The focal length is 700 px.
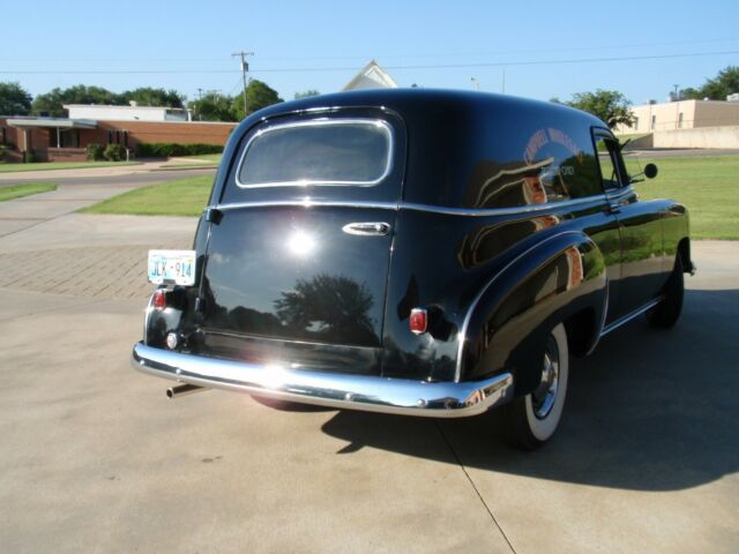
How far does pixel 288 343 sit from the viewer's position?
11.1 feet

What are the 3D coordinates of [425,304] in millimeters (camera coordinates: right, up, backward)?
(247, -119, -3090)

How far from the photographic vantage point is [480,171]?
3.42m

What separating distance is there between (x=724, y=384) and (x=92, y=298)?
19.7ft

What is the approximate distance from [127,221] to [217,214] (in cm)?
1157

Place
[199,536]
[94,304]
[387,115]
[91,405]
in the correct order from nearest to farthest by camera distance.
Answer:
[199,536]
[387,115]
[91,405]
[94,304]

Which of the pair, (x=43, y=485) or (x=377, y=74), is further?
(x=377, y=74)

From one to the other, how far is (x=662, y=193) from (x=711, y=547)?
15.2 meters

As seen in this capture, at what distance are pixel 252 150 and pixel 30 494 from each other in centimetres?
206

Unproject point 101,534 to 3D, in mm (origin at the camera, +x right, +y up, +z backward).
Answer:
(-1108, -1065, -2896)

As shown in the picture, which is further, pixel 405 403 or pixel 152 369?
pixel 152 369

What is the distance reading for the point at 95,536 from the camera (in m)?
2.89

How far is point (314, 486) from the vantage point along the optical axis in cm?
329

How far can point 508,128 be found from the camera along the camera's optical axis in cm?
369

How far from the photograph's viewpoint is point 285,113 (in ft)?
12.6

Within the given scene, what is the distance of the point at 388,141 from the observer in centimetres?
344

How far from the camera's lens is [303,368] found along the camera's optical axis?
129 inches

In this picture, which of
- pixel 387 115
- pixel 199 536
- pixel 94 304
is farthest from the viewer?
pixel 94 304

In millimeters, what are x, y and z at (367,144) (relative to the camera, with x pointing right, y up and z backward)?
(-9, 659, -3500)

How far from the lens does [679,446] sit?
3.62 meters

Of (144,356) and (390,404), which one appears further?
(144,356)

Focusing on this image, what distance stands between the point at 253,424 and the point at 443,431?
1098mm

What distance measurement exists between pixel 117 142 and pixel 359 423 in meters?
58.6
